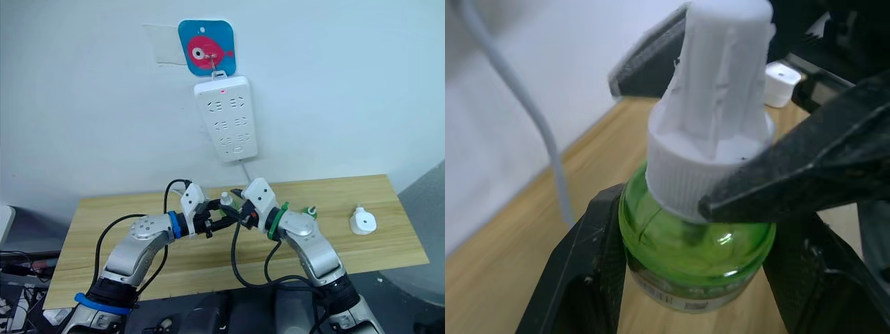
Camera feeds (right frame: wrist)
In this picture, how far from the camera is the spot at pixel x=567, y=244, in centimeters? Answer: 6.3 cm
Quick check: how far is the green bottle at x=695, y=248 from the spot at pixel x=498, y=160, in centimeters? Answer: 18.9 cm
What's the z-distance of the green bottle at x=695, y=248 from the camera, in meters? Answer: 0.062 m
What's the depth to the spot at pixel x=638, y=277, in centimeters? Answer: 7.2 cm
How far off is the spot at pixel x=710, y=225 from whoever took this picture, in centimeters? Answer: 6.2 cm
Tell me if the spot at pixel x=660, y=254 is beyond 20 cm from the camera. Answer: no
